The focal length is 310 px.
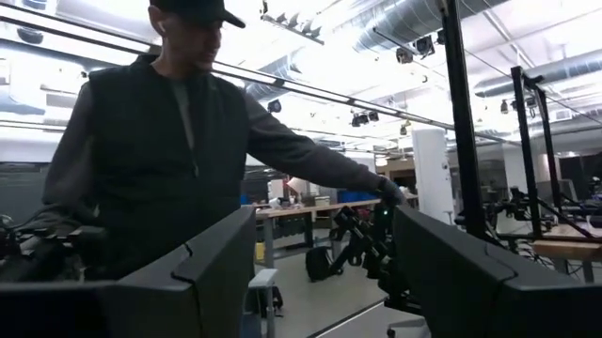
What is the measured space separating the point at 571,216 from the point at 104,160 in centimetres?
280.2

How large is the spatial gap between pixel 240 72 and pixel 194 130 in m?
3.041

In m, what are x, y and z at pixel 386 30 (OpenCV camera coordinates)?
(0.786, -1.250, 2.778)

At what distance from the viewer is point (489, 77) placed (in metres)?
4.473

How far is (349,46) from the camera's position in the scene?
3.255m

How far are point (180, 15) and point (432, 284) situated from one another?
0.626 m

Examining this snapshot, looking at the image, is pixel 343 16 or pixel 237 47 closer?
pixel 343 16

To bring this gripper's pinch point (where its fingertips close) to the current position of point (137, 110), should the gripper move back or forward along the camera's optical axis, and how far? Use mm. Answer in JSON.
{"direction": "forward", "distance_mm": 485}

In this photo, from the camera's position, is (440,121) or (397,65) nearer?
(397,65)

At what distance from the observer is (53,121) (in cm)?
350.2

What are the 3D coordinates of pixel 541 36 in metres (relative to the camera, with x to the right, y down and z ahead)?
(2.994, -1.627, 3.755)

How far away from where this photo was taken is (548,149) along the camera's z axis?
2344mm

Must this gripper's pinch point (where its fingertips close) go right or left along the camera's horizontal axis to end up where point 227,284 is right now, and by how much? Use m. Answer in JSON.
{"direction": "left", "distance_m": 0.028}

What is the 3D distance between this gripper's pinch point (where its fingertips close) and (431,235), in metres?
0.037

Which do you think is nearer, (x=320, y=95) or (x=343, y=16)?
(x=343, y=16)

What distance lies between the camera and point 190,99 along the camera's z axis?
65.1cm

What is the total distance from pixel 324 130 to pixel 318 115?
25.7cm

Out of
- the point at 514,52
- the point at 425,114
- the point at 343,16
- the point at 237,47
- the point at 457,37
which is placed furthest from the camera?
the point at 425,114

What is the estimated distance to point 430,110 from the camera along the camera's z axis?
16.180ft

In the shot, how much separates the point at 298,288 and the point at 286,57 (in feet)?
9.652

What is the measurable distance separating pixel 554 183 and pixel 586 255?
922 mm

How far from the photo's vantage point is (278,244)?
4.761 meters

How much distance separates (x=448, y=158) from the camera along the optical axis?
537.4cm

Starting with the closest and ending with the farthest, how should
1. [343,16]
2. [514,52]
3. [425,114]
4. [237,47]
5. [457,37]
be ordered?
[457,37], [343,16], [237,47], [514,52], [425,114]

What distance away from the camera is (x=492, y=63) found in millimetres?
4250

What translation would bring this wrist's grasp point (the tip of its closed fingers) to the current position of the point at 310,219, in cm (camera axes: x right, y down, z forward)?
(15.6, 77.9, 458.0)

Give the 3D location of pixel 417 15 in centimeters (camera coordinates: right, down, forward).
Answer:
(100.5, -130.4, 260.5)
